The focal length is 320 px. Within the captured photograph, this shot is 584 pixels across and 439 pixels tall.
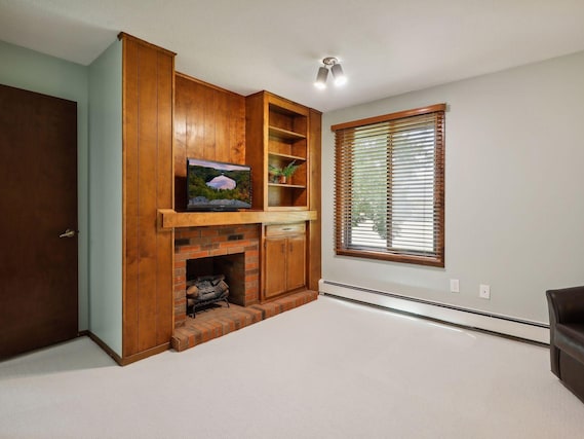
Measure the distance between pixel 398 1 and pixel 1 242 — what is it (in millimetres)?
3270

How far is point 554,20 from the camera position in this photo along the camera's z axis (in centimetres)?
212

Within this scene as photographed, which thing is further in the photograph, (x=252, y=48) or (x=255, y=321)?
(x=255, y=321)

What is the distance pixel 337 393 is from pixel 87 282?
240 centimetres

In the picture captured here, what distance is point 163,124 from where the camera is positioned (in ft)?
8.49

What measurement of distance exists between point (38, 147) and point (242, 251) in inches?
77.7

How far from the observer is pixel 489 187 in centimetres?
300

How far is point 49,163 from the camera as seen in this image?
8.75 feet

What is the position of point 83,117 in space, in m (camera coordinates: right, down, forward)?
(-1.87, -0.92, 2.88)

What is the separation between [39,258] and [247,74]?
2.41 meters

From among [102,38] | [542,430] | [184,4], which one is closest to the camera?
[542,430]

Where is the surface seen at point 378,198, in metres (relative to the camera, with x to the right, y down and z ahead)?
(1.03, -0.25, 3.77)

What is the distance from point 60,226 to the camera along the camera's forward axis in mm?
2725

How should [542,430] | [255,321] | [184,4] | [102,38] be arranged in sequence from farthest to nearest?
[255,321] → [102,38] → [184,4] → [542,430]

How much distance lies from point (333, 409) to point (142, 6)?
2.75 meters

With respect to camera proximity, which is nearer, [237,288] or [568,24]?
[568,24]

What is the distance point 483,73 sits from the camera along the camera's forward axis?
298cm

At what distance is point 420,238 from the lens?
346 centimetres

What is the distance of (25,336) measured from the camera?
8.36 ft

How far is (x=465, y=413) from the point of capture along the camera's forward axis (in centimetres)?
181

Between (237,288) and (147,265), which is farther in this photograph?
(237,288)

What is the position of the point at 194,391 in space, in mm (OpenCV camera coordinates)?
(-628, 1105, 2053)

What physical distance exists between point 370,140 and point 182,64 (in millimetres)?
2206
